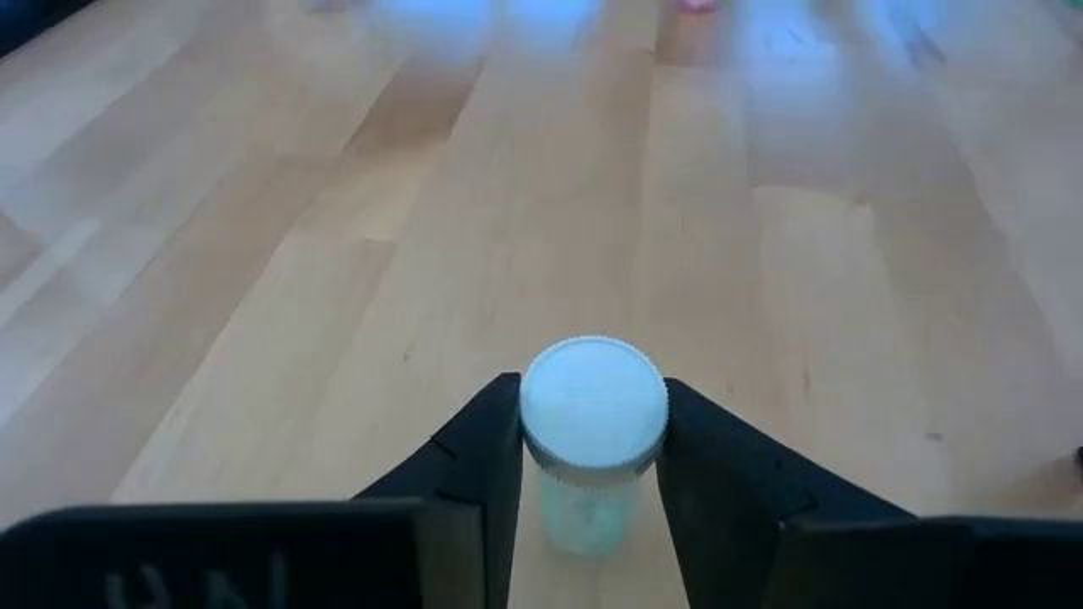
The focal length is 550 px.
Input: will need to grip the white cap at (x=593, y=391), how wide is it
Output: 2.5 cm
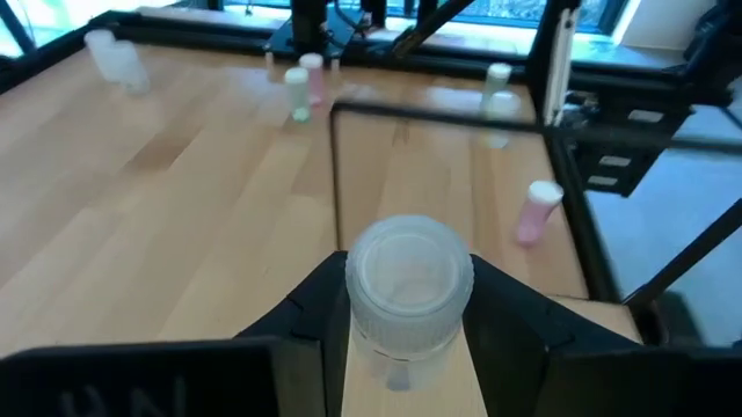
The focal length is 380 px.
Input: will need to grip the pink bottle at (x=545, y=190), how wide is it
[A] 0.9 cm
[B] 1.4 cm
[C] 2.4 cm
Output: [C]
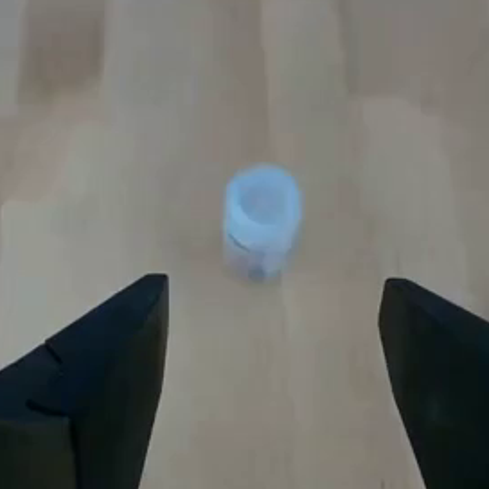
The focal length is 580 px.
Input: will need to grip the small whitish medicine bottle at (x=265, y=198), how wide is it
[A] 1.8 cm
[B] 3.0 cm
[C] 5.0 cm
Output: [B]
